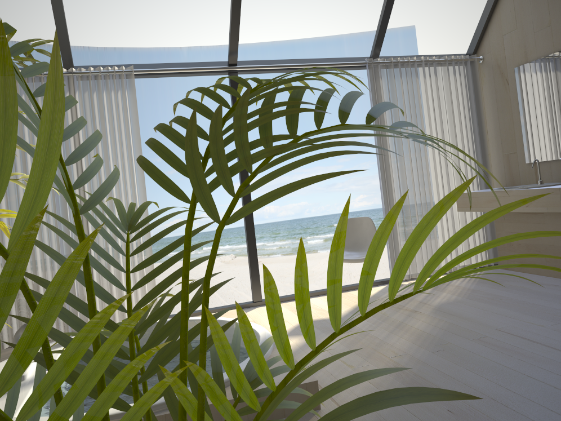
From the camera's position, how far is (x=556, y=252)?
13.6 feet

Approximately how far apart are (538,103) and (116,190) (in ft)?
11.9

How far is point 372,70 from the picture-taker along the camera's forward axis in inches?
179

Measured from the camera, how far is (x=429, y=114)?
4696mm

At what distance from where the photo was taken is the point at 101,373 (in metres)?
0.44

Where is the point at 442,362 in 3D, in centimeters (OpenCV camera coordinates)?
(83, 77, 259)

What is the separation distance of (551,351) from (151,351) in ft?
8.80

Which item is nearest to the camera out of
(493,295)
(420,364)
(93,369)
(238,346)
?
(93,369)

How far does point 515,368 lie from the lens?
2413 mm

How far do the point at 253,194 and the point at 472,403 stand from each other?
42.0ft

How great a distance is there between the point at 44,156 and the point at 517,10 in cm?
488

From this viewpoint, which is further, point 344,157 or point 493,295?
point 344,157

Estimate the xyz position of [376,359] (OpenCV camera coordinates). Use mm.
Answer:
(517, 802, 2738)

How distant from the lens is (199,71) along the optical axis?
4.22 meters

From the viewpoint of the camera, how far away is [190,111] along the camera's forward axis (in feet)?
47.2

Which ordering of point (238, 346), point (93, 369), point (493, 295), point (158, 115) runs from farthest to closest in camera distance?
point (158, 115)
point (493, 295)
point (238, 346)
point (93, 369)

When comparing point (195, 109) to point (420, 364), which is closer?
point (195, 109)

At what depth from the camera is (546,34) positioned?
13.5 ft

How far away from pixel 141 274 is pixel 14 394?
3512mm

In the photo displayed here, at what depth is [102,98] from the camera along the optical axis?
3887 mm

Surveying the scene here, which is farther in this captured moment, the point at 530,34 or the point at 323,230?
the point at 323,230

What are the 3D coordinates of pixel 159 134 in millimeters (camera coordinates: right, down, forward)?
(-3467, -2156, 14125)

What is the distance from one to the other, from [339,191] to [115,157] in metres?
11.4
